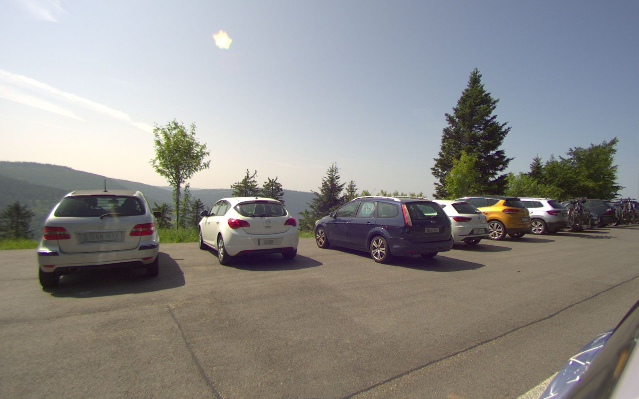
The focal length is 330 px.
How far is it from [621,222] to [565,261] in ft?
59.9

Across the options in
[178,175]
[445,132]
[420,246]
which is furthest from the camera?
[445,132]

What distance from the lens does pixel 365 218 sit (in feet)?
26.8

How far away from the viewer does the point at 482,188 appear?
23.7 metres

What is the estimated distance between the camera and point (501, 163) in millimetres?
24823

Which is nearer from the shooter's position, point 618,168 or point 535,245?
point 535,245

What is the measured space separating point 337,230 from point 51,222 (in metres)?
6.16

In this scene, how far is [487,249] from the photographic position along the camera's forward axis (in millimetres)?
9516

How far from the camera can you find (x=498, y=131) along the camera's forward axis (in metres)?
25.1

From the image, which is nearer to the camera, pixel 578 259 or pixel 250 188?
pixel 578 259

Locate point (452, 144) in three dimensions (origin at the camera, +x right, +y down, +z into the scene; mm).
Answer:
(10471, -3805, 25299)

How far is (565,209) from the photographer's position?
45.9 ft

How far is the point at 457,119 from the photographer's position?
27.4 m

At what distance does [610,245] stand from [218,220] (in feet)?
39.9

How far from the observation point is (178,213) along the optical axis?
13.2m

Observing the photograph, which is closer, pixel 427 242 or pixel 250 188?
pixel 427 242

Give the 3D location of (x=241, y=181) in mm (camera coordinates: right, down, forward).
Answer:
(-16246, -2989, 72989)

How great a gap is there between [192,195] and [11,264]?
681 centimetres

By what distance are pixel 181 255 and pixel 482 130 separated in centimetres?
2616

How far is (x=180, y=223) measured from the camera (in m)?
13.3

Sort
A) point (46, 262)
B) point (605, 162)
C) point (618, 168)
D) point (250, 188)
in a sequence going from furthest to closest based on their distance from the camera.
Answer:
point (250, 188), point (618, 168), point (605, 162), point (46, 262)

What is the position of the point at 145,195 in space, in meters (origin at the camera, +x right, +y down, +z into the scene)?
(-3.38, 0.00, 6.59)

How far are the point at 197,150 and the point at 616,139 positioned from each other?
167ft
